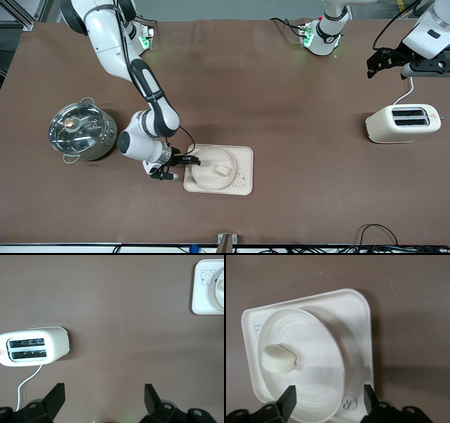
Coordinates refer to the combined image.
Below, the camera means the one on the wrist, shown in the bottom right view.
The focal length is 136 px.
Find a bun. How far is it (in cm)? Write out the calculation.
Pixel: (278, 358)
Edges: (262, 356), (295, 361)
Apparent span = sqrt((295 - 262)^2 + (361 - 356)^2) = 33 px
True span: about 5.6 cm
Distance from the camera = focal length * true span / apparent span = 136 * 5.6 / 33 = 23.1 cm
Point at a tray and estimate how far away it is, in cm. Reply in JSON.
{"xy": [360, 324], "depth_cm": 18.4}
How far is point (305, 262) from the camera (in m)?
0.219
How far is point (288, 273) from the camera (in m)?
0.240
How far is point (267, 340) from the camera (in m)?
0.272
